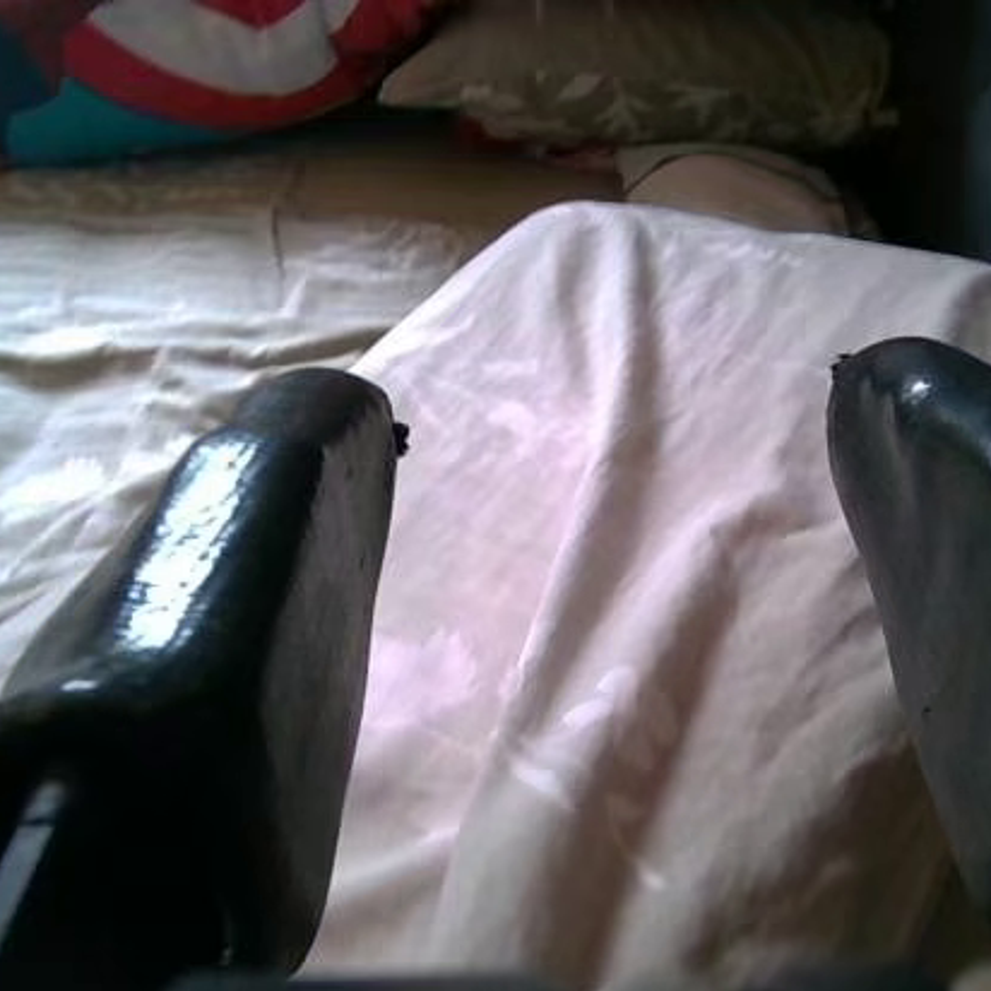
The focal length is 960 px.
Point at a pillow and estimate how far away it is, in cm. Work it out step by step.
Pixel: (787, 73)
Edge pixels: (393, 74), (886, 74)
Size in pixels = 886 - 393 = 493 px
Physical size ≈ 40.5 cm
Distance from the camera = focal length * physical size / size in pixels = 960 * 40.5 / 493 = 78.9 cm
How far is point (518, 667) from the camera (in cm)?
32.4
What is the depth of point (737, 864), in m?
0.277
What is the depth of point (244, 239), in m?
0.764
